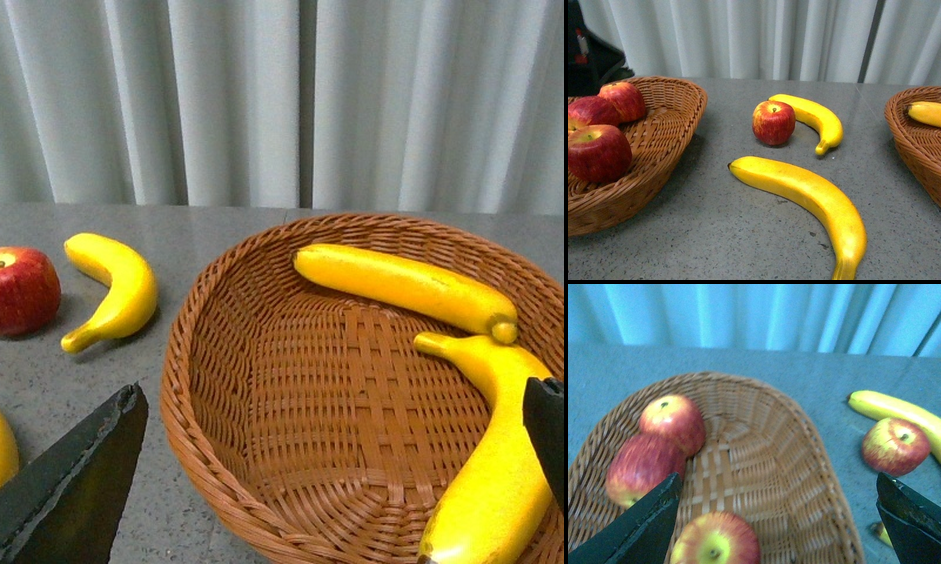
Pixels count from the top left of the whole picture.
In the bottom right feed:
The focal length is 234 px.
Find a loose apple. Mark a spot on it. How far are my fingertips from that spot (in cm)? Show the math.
Where the fingertips would meet: at (774, 476), depth ≈ 10.2 cm
Loose apple: at (894, 446), depth ≈ 26.1 cm
Ahead = object depth − fingertip depth = 26.1 − 10.2 = 15.9 cm
Right of the fingertips ≈ 15.0 cm
Down from the fingertips ≈ 0.1 cm
Distance = √(ahead² + right² + down²) = √(15.9² + 15.0² + 0.1²) = 21.9 cm
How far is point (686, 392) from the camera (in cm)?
30.6
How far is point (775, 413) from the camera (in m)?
0.293
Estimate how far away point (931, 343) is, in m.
0.519
